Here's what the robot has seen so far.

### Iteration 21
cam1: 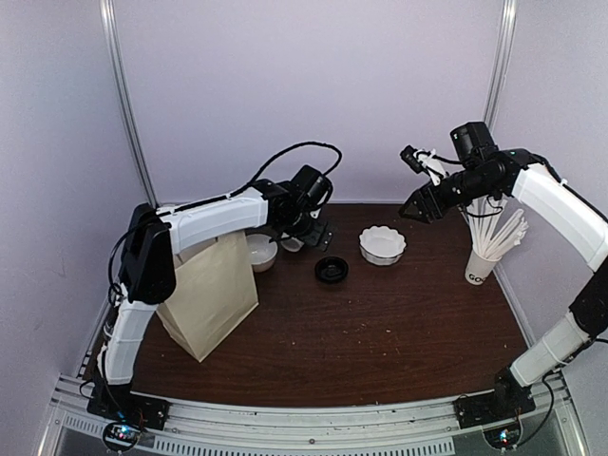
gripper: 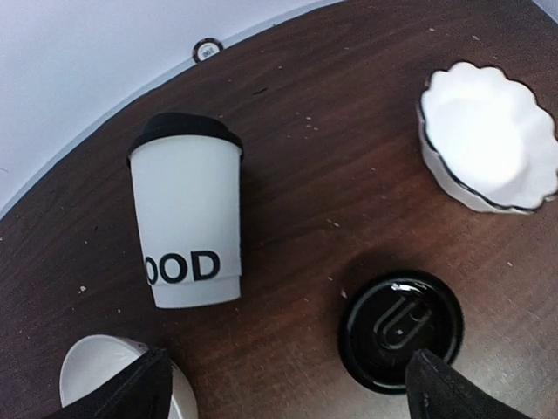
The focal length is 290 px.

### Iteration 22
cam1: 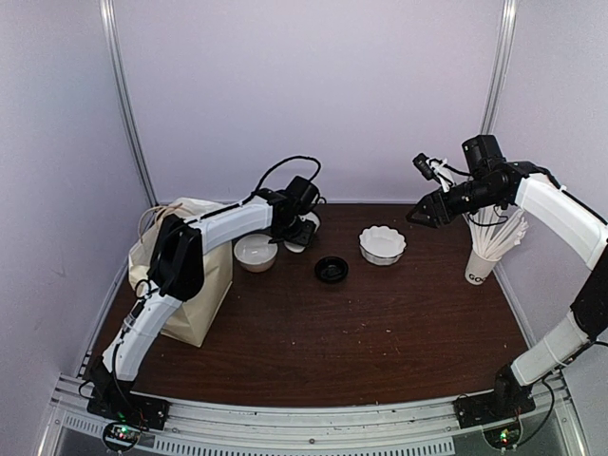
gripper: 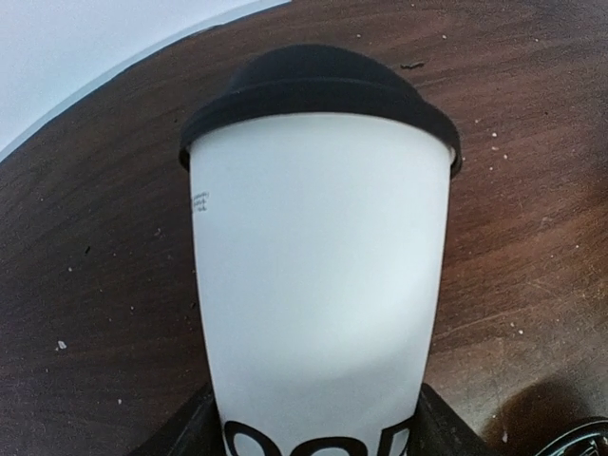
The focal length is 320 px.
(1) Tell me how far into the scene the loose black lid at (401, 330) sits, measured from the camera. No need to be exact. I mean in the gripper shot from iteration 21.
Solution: 191 mm
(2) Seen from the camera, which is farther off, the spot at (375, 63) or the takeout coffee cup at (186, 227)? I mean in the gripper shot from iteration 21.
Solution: The spot at (375, 63)
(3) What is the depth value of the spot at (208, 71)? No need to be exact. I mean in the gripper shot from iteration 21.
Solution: 290 mm
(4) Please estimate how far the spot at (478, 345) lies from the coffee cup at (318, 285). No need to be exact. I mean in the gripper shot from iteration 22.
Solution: 105 mm
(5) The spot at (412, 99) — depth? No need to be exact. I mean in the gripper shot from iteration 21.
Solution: 246 mm
